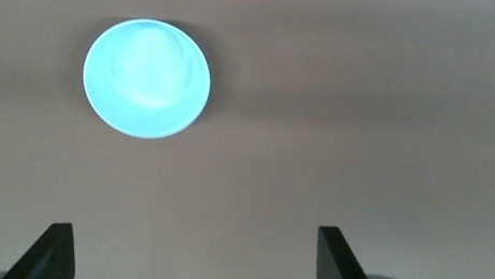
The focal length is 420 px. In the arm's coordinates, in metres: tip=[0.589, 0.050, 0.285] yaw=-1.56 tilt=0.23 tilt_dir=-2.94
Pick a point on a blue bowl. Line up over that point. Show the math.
Blue bowl: at (147, 78)
Where the gripper would land: (200, 57)
Gap right in the picture ≈ -0.057 m
Gap up in the picture ≈ -0.029 m
Picture right, in the arm's axes = (cos(yaw), sin(yaw)) = (cos(-1.56), sin(-1.56)) = (0.011, -1.000)
Picture up, in the arm's axes = (-sin(yaw), cos(yaw)) = (1.000, 0.011)
Move = gap right × picture right + gap up × picture up = -0.057 × (0.011, -1.000) + (-0.029) × (1.000, 0.011) = (-0.030, 0.057) m
Goal = tip + move = (0.589, 0.050) + (-0.030, 0.057) = (0.559, 0.107) m
Length of the move = √((-0.030)² + 0.057²) = 0.064 m
Lined up before the move (within 0.02 m)? 0.064 ≥ 0.02, so no
